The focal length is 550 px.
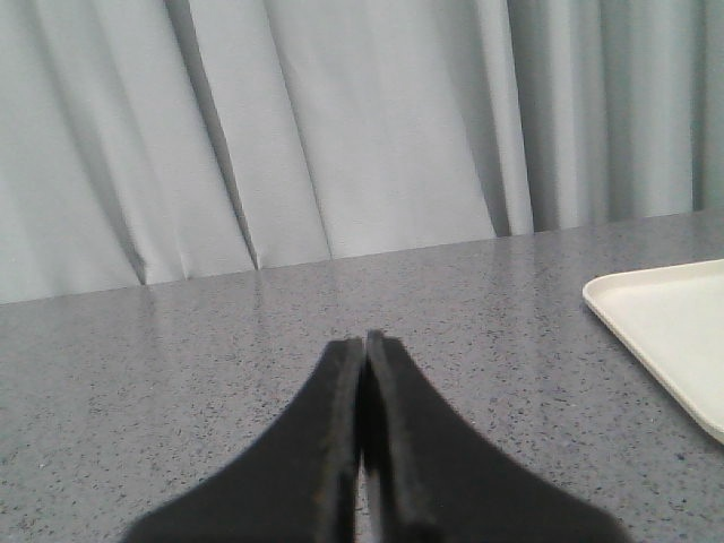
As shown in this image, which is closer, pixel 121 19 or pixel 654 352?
pixel 654 352

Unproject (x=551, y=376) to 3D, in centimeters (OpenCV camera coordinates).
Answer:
(11.2, 7.7, 33.1)

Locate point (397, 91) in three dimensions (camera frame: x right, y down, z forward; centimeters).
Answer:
(3.7, -16.5, 59.2)

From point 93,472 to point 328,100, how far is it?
1.441 feet

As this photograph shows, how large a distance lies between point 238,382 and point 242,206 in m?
0.29

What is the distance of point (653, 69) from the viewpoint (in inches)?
23.17

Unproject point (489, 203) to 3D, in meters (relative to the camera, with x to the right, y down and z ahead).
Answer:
(0.147, -0.050, 0.644)

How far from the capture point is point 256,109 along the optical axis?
23.40 inches

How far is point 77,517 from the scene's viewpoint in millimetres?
275

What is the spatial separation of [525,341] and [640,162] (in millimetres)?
357

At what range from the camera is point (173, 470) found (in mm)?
301

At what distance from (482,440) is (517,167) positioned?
1.901ft

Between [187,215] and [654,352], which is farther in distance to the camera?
[187,215]

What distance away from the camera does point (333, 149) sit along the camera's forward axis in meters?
0.63

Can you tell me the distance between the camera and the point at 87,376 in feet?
1.44

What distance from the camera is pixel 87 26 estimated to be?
23.53 inches

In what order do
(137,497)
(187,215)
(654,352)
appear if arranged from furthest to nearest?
(187,215)
(654,352)
(137,497)

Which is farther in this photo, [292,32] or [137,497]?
[292,32]

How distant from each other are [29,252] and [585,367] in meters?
0.63

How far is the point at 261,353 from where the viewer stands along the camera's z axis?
42.7cm

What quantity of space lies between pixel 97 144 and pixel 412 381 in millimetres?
638

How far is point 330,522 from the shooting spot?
0.06m

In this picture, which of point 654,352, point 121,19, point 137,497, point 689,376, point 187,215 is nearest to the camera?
point 137,497
